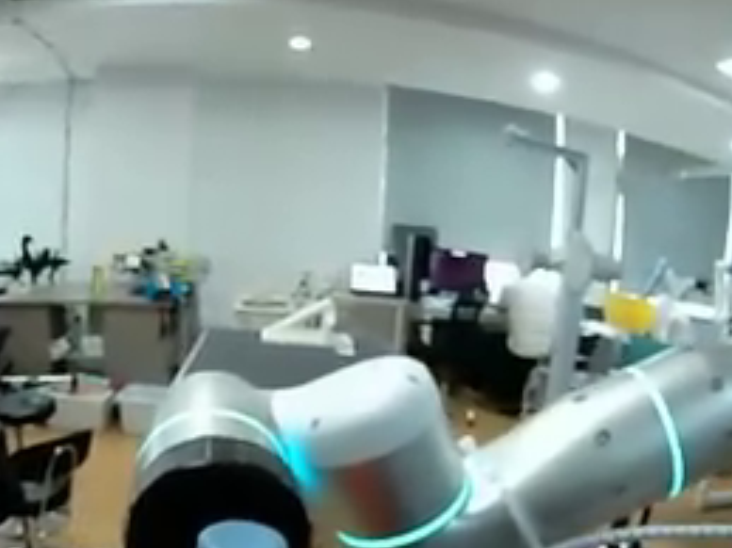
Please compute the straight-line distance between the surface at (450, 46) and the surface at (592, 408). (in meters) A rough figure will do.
3.8

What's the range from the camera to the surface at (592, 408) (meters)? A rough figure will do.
0.4

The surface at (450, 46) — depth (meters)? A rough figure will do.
3.8

